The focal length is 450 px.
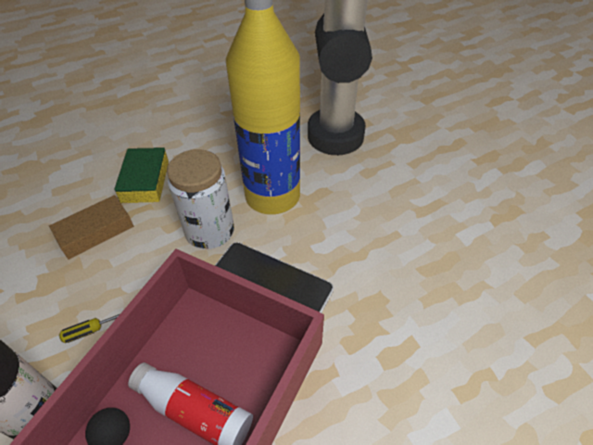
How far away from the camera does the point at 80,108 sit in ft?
2.813

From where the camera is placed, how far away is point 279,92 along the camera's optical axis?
519 mm

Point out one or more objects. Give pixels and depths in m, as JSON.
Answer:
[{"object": "bottle", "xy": [192, 405], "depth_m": 0.453}, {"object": "sponge", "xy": [142, 175], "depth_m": 0.689}, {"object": "jar", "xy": [201, 197], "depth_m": 0.551}, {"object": "screwdriver", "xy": [82, 329], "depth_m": 0.540}]

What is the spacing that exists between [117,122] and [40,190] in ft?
0.626

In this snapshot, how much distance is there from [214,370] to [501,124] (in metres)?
0.656

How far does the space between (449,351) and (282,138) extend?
33.4 cm

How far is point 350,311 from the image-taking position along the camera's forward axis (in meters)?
0.570

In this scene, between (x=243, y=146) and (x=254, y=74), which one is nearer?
(x=254, y=74)

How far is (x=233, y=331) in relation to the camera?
0.551 m

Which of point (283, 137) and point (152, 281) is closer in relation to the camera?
point (152, 281)

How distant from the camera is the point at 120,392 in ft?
1.654

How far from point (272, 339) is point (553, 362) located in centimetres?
33.3

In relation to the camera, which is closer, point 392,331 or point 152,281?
point 152,281

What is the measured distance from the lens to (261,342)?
54.1 cm

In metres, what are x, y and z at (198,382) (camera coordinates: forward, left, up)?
(0.511, 0.112, -0.183)

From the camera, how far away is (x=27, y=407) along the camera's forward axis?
42.4 centimetres

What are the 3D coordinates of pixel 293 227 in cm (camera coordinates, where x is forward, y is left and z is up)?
(66.1, 0.5, -0.8)

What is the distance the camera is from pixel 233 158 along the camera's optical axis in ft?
2.492
